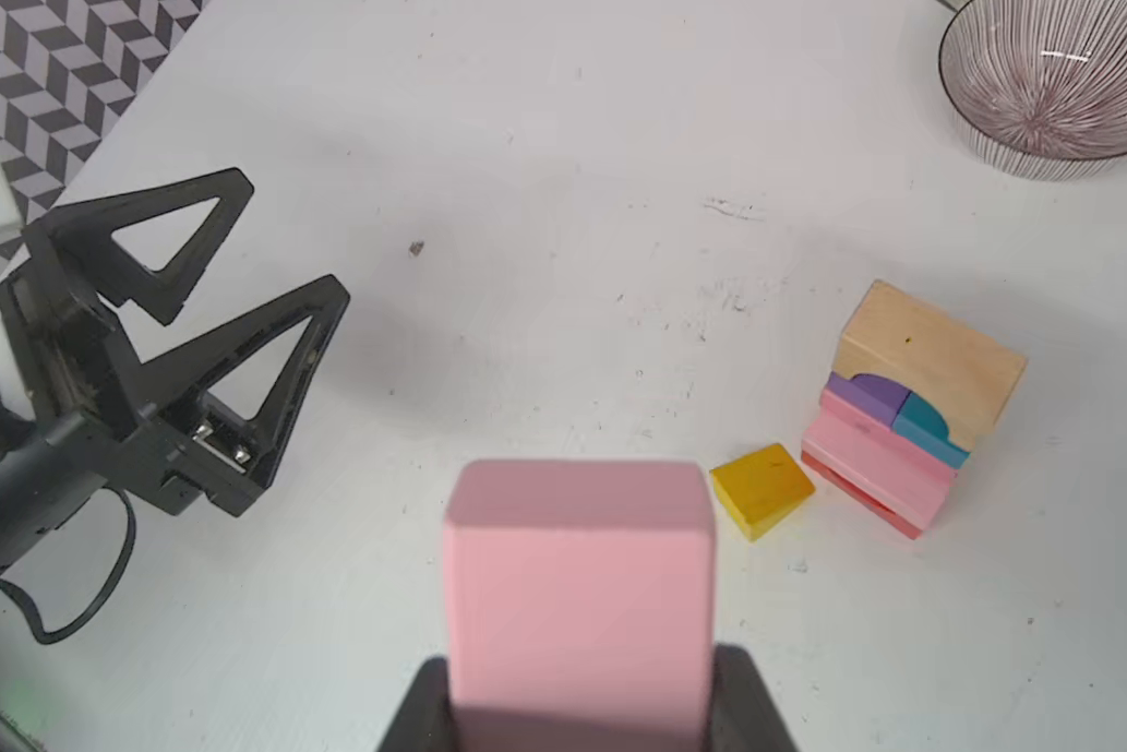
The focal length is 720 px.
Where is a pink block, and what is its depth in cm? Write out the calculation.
Pixel: (577, 544)
Edges: (451, 683), (709, 683)
Size in pixels = 709 - 451 = 258 px
Physical size ≈ 2.8 cm
Depth = focal length × physical size / size in pixels = 720 × 2.8 / 258 = 7.8 cm
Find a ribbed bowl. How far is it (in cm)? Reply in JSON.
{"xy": [1071, 75], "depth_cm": 38.9}
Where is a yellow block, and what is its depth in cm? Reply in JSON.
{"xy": [759, 485], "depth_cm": 34.3}
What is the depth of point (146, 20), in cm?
68.2
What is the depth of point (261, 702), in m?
0.369
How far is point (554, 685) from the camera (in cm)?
8.0
